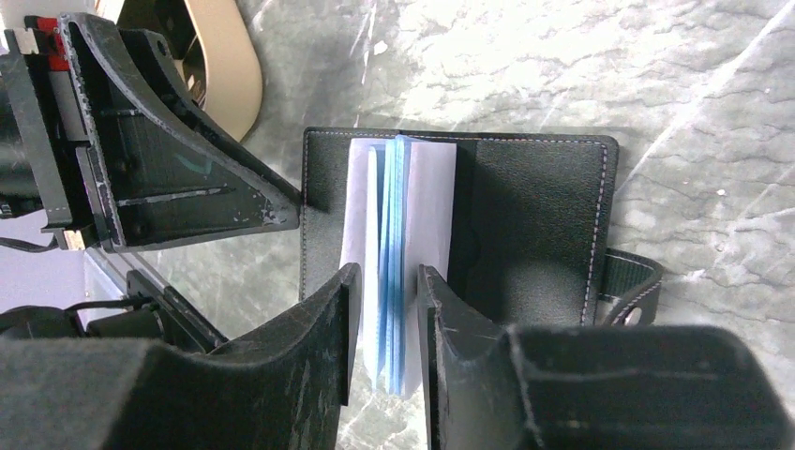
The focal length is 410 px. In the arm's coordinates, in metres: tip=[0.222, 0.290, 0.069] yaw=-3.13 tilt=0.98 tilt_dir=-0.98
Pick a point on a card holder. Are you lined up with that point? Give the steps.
Card holder: at (533, 271)
Spot straight below the gripper: (389, 274)
Error right in the picture ≈ 0.033 m
Error up in the picture ≈ -0.003 m
Picture right, in the arm's axes = (cos(yaw), sin(yaw)) = (cos(-3.13), sin(-3.13)) = (-1.000, -0.012)
Picture up, in the arm's axes = (-sin(yaw), cos(yaw)) = (0.012, -1.000)
Move = error right × picture right + error up × picture up = 0.033 × (-1.000, -0.012) + (-0.003) × (0.012, -1.000) = (-0.033, 0.003) m
Target = tip + move = (0.222, 0.290) + (-0.033, 0.003) = (0.189, 0.293) m
Distance to move = √((-0.033)² + 0.003²) = 0.033 m
Lined up (within 0.02 m)? 0.033 ≥ 0.02, so no
